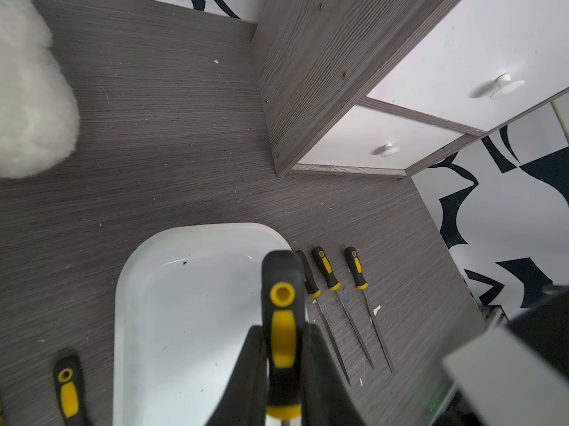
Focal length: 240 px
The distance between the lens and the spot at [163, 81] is 12.9 in.
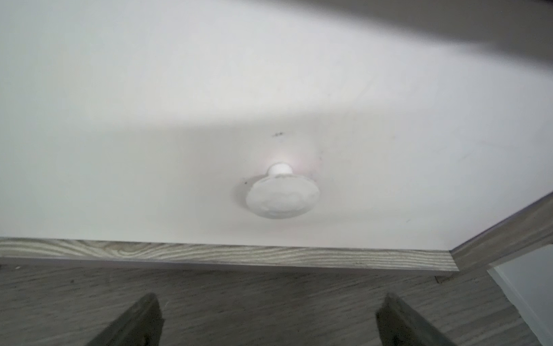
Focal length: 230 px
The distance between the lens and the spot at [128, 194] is 3.8 in.
